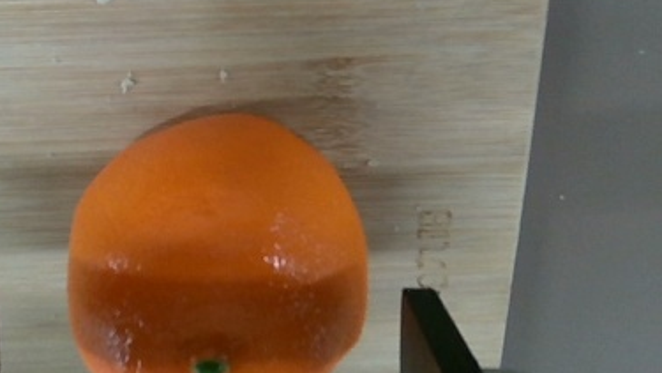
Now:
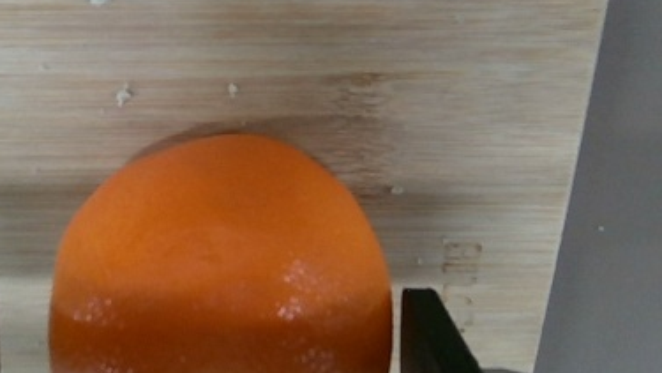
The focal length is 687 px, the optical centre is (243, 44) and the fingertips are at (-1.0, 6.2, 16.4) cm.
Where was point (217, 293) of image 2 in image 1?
[214, 247]
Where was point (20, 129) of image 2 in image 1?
[36, 117]
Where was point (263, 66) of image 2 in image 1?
[250, 54]
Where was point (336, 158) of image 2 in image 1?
[318, 135]
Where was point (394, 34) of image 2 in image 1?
[364, 22]
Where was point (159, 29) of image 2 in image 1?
[157, 23]
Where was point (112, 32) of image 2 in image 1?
[116, 27]
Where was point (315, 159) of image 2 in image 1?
[299, 137]
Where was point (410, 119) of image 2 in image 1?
[381, 98]
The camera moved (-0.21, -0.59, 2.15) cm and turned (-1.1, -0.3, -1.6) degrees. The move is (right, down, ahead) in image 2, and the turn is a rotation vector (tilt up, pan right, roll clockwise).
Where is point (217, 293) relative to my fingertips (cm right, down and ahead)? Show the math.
Match in image 1: (214, 247)
Lens distortion: small
Corrected for the turn = (214, 247) rotated by (1.1, 0.3, 1.6) degrees = (212, 232)
Disparity in y = 232 − 293 = -61 px
Pixels from centre = 232 − 44 = 188 px
Depth = (focal length × move down − pixels from centre × move ahead) ÷ disparity = (687 × (-0.59) − 188 × 2.15) ÷ (-61) = (-405.33 − 404.2) ÷ (-61) = -809.53 ÷ (-61) = 13.3 cm
Right of the camera = (x − centre x) × depth ÷ focal length = (217 − 243) × 13.3 ÷ 687 = -0.5 cm
Down from the camera = (y − centre y) × depth ÷ focal length = (293 − 44) × 13.3 ÷ 687 = 4.8 cm
Offset = (right, down, depth) − fingertips = (-0.5, 4.8, 13.3) − (-1.0, 6.2, 16.4) = (0.5, -1.4, -3.1) cm
Would the fingertips close on that exact spot? maybe
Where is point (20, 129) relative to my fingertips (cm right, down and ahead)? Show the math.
Match in image 1: (36, 117)
Lens distortion: small
Corrected for the turn = (36, 117) rotated by (1.1, 0.3, 1.6) degrees = (39, 98)
Disparity in y = 98 − 129 = -31 px
Pixels from centre = 98 − 44 = 54 px
Depth = (focal length × move down − pixels from centre × move ahead) ÷ disparity = (687 × (-0.59) − 54 × 2.15) ÷ (-31) = (-405.33 − 116.1) ÷ (-31) = -521.43 ÷ (-31) = 16.8 cm
Right of the camera = (x − centre x) × depth ÷ focal length = (20 − 243) × 16.8 ÷ 687 = -5.5 cm
Down from the camera = (y − centre y) × depth ÷ focal length = (129 − 44) × 16.8 ÷ 687 = 2.1 cm
Offset = (right, down, depth) − fingertips = (-5.5, 2.1, 16.8) − (-1.0, 6.2, 16.4) = (-4.5, -4.1, 0.4) cm
Would the fingertips close on that exact spot? no
